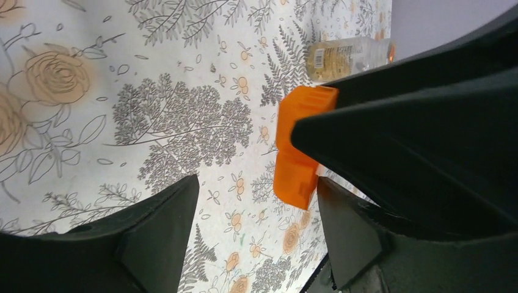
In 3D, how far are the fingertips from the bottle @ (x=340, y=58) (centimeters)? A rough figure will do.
22 centimeters
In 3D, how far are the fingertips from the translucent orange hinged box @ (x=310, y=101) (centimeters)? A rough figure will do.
6 centimeters
